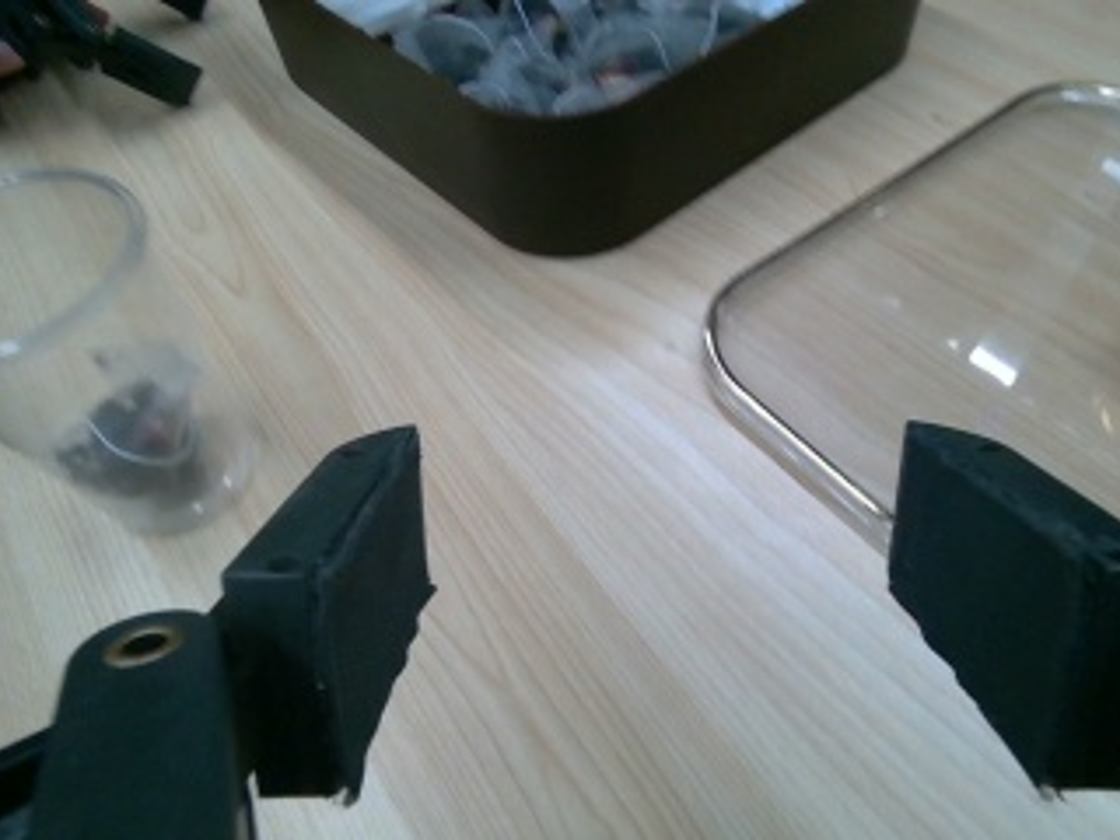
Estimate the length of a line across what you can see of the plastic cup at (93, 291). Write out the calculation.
Physical span ~ 6.6 cm
Edges: (4, 447), (142, 207)
Span in pixels = sqrt((142 - 4)**2 + (447 - 207)**2) = 277 px
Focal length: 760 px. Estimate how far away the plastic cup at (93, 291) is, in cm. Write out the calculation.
Distance = focal length * physical span / span in pixels = 760 * 6.6 / 277 = 18.1 cm
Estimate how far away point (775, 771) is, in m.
0.190
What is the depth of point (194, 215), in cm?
33.5
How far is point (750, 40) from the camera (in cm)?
27.8
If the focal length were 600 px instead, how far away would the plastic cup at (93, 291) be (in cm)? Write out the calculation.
Distance = focal length * physical span / span in pixels = 600 * 6.6 / 277 = 14.3 cm
